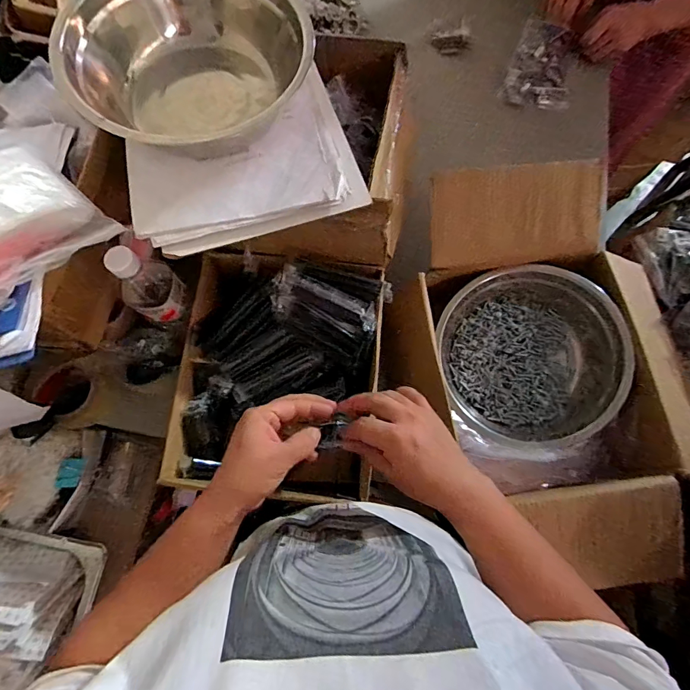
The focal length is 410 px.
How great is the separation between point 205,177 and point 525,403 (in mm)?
517

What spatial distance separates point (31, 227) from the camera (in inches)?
15.75

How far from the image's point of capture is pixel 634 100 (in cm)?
101.3

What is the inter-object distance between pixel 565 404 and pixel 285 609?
491 mm

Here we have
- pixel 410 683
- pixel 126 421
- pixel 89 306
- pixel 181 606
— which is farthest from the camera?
pixel 126 421

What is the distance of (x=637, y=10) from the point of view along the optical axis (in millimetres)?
782

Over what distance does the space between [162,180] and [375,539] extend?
1.390ft

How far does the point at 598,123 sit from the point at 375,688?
935 millimetres

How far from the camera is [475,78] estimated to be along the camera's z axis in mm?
846

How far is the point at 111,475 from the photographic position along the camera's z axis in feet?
2.12

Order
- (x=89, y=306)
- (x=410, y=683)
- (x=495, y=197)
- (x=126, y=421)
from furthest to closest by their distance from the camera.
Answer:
(x=126, y=421) → (x=495, y=197) → (x=89, y=306) → (x=410, y=683)

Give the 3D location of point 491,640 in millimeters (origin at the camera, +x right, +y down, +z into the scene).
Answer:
(95, 190, 266)

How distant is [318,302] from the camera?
54.4 cm

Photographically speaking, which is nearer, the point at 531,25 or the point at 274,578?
the point at 274,578

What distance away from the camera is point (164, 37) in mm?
456

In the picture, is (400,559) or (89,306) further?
(89,306)

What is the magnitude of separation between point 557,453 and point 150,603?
50.9cm

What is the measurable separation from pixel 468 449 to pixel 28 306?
520mm

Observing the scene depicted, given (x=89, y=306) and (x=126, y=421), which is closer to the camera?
(x=89, y=306)

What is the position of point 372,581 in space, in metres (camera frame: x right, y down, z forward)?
(0.020, 0.174, 0.305)

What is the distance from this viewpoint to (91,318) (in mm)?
498

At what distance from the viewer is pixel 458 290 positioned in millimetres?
596

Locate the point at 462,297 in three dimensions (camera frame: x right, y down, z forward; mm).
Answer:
(171, -69, 600)
